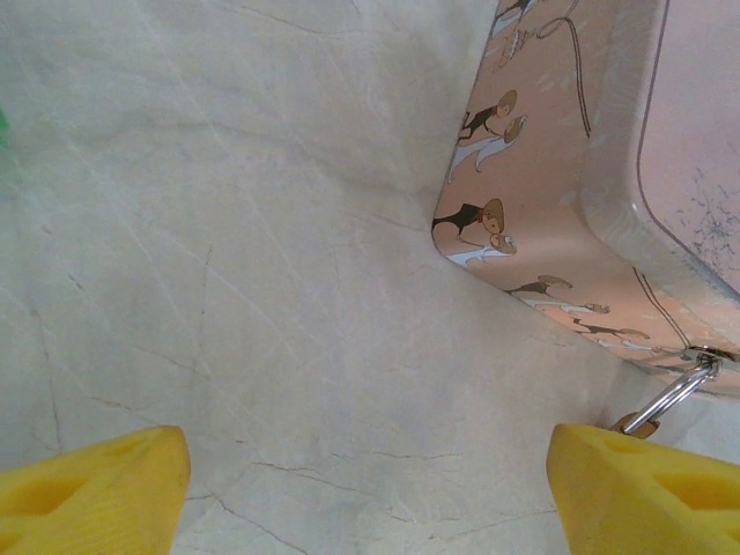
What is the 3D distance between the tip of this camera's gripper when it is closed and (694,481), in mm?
56

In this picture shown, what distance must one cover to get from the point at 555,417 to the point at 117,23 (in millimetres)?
240

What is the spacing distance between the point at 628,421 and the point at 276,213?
190 mm

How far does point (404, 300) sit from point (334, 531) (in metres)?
0.088

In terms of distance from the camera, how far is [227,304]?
0.146 meters

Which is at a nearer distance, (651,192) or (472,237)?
(651,192)

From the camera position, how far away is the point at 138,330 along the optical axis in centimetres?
13.3

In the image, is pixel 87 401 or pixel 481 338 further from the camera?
pixel 481 338

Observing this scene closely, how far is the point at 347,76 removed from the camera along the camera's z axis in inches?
6.85

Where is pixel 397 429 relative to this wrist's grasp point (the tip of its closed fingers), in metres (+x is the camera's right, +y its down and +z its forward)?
(0.012, 0.023, 0.083)

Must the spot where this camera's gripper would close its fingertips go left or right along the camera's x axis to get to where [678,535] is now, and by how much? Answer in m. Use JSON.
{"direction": "right", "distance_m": 0.039}

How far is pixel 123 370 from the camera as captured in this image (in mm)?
130

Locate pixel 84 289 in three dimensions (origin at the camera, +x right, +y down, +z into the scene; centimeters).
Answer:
(-7.8, 0.3, 12.7)

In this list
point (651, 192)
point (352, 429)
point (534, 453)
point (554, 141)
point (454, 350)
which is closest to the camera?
point (651, 192)

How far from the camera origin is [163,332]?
0.136 metres

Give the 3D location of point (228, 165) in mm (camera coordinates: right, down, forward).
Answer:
(-44, -37, 149)

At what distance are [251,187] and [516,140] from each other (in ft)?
0.313

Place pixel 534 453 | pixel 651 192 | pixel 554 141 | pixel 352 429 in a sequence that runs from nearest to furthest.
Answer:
pixel 651 192 → pixel 554 141 → pixel 352 429 → pixel 534 453

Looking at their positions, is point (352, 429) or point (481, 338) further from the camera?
point (481, 338)

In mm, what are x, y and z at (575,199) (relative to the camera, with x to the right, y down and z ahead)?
(62, -23, 131)

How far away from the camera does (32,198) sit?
12.2 cm

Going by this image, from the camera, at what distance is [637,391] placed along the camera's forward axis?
26.0 centimetres

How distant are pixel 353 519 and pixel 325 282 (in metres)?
0.087

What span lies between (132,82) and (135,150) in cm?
2.1

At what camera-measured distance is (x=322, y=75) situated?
169 mm

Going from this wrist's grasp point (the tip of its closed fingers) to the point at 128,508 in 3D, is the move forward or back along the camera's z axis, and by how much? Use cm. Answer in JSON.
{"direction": "back", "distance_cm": 2.1}

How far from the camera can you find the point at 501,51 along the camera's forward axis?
198mm
